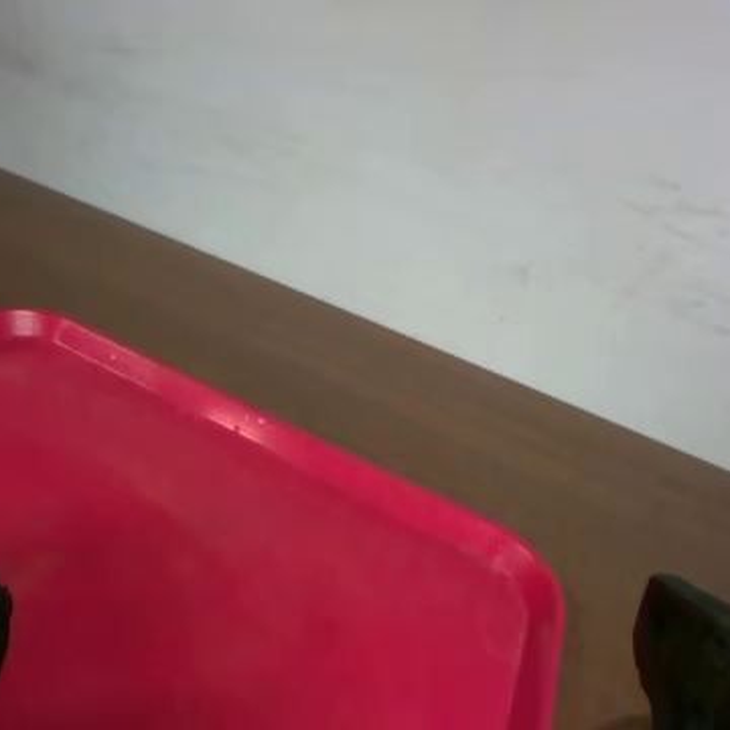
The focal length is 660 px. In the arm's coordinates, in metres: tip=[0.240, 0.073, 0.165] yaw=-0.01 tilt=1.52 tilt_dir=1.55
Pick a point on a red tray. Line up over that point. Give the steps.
Red tray: pixel (254, 587)
Spot straight below the gripper: below the picture
Gap right in the picture: about 0.010 m
Gap up in the picture: about 0.166 m
Picture right, in the arm's axes = (cos(yaw), sin(yaw)) = (cos(-0.01), sin(-0.01)) = (1.000, -0.010)
Picture up, in the arm's axes = (-sin(yaw), cos(yaw)) = (0.010, 1.000)
Move = gap right * picture right + gap up * picture up = 0.010 * (1.000, -0.010) + 0.166 * (0.010, 1.000) = (0.012, 0.166) m
Target = tip + move = (0.240, 0.073) + (0.012, 0.166) = (0.252, 0.239) m
Distance to move = sqrt(0.012^2 + 0.166^2) = 0.166 m
Lined up before the move (within 0.02 m)? 0.166 >= 0.02, so no
